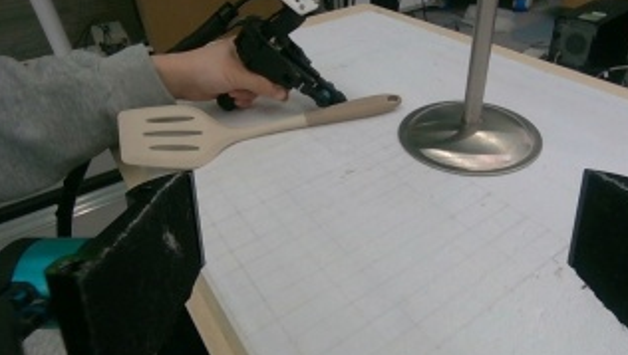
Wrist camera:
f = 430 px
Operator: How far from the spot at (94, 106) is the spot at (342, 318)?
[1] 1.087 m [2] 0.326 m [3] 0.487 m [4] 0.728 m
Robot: 2
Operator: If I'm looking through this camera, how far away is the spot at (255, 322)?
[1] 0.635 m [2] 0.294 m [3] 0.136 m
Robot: 2
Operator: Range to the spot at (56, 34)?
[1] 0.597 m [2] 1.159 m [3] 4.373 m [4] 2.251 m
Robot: 4
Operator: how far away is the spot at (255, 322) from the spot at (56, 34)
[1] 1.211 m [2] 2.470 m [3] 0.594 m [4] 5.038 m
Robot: 2
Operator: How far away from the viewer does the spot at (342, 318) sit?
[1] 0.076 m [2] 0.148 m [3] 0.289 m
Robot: 3
